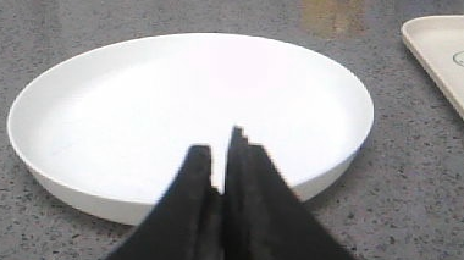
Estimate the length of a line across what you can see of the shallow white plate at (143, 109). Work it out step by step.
Actual size: about 17.7 cm
Edge pixels: (14, 149), (371, 98)
Apparent size = sqrt((371 - 14)^2 + (149 - 98)^2) = 361 px
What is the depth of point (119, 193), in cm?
26.9
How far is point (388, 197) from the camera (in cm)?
26.6
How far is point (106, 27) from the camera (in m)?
0.49
